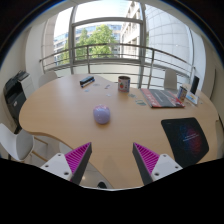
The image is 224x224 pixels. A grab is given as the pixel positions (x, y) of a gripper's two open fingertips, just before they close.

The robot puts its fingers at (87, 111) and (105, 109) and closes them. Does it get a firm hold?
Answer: No

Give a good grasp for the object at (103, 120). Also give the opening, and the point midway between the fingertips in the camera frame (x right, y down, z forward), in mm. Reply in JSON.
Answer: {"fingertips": [[90, 117], [112, 115]], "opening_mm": 84, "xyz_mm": [-41, 18, 339]}

